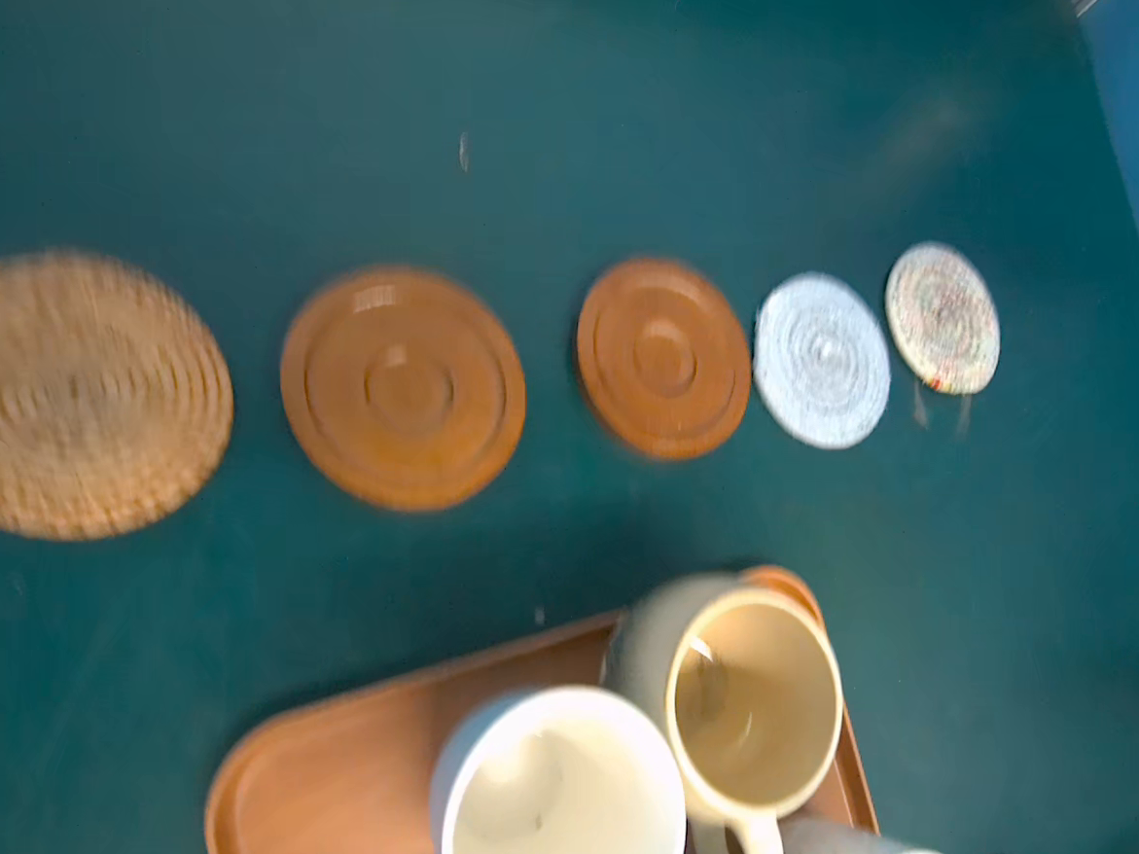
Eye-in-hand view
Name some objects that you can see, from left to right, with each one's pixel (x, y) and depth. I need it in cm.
1. brown wooden coaster: [400, 385], 30.4 cm
2. brown wooden coaster: [664, 361], 36.3 cm
3. white round coaster: [822, 361], 41.0 cm
4. white round coaster: [942, 318], 46.1 cm

